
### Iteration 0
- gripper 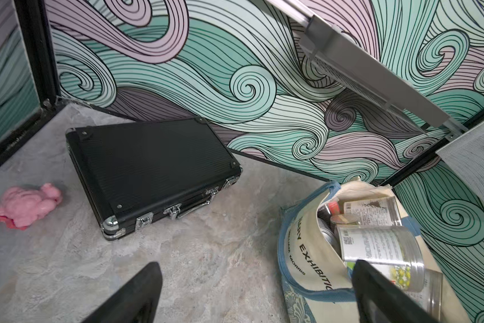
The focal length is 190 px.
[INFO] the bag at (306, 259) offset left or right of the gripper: Right: 7.8 cm.

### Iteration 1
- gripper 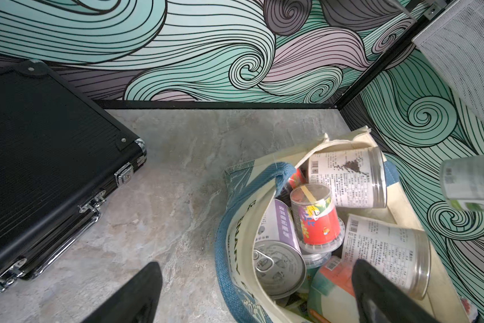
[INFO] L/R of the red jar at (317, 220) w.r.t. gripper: Right.
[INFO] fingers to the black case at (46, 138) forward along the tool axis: 17.4 cm.
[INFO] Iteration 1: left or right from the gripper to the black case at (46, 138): Left.
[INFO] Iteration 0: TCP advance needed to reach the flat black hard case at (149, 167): 26.0 cm.
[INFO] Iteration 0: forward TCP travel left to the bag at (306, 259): 13.8 cm.
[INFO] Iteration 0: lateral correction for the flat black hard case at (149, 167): Left.
